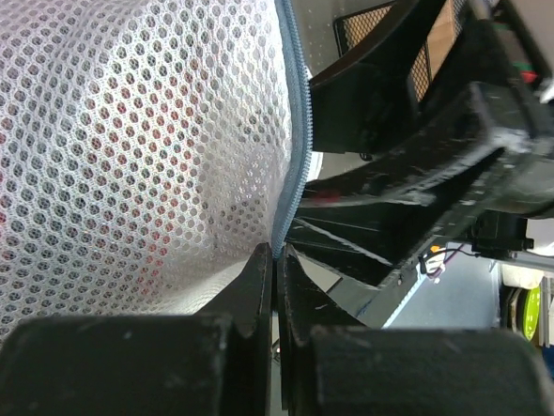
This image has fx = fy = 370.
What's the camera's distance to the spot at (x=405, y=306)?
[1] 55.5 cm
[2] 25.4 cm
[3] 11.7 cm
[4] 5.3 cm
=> [1] 55.5 cm
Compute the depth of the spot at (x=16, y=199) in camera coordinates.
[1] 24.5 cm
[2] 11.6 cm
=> [2] 11.6 cm
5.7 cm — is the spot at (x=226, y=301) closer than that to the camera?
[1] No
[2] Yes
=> [1] No
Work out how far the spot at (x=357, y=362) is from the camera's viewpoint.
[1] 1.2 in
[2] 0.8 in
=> [1] 1.2 in
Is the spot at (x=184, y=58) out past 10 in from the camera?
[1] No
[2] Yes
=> [1] No
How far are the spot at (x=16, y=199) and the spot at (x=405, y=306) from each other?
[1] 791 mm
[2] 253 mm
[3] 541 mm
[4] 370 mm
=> [3] 541 mm
